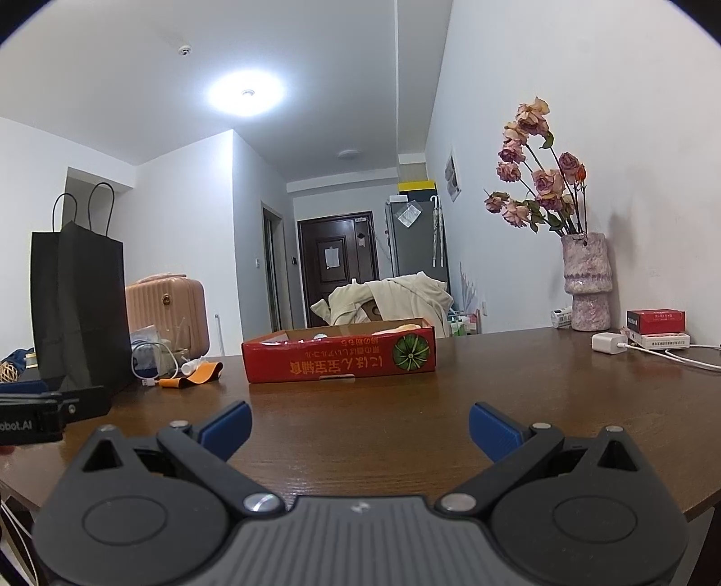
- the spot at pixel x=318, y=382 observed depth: 53.3 centimetres
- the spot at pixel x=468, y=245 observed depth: 227.5 centimetres
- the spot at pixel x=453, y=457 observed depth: 24.6 centimetres
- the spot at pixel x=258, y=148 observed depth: 338.2 centimetres
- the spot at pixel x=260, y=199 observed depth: 363.2 centimetres
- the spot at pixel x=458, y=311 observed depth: 290.3 centimetres
